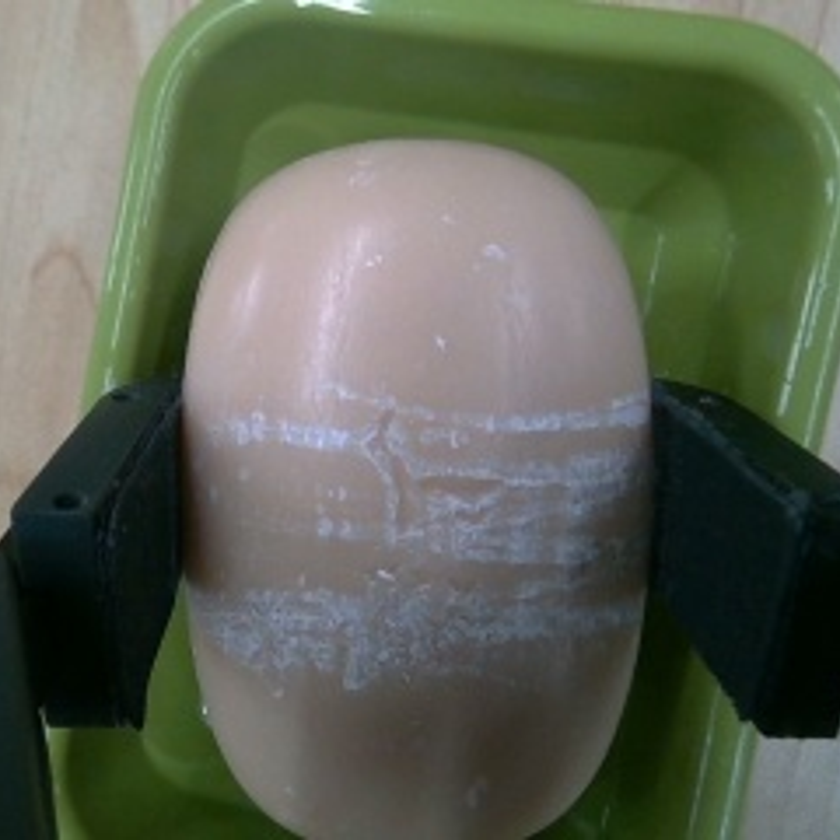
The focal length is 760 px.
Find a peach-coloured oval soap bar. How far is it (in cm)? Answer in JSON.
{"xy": [418, 435], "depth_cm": 7.4}
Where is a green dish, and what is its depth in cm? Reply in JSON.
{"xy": [691, 113], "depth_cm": 9.5}
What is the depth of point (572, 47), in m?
0.090
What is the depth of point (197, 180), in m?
0.103
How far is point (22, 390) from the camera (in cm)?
13.8
